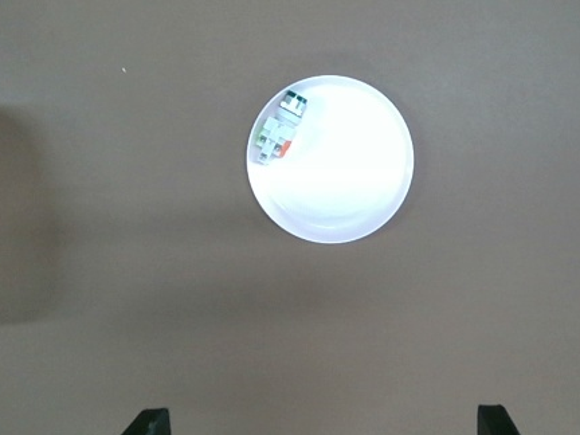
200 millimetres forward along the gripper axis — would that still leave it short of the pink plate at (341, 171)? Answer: Yes.
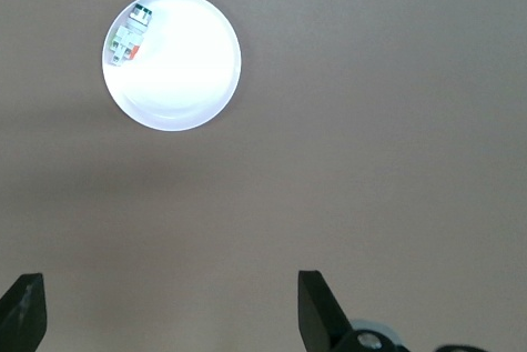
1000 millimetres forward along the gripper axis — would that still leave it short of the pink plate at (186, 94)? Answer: No.
